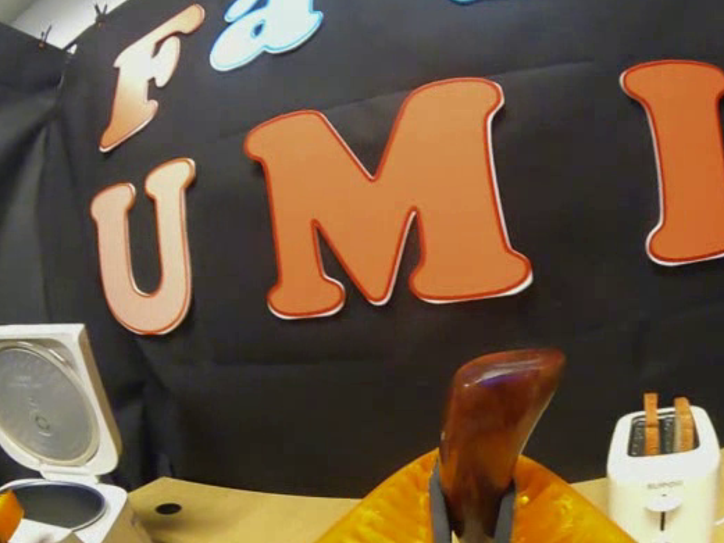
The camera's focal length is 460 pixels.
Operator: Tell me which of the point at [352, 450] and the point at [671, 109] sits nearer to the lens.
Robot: The point at [671, 109].
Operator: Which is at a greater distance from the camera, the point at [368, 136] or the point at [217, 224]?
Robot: The point at [217, 224].
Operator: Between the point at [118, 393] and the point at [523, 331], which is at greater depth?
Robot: The point at [118, 393].
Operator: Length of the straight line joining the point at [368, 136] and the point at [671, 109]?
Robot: 38.4 centimetres.
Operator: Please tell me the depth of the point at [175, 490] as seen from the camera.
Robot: 77.4 centimetres.
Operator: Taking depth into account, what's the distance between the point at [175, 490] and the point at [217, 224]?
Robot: 63.3 centimetres.
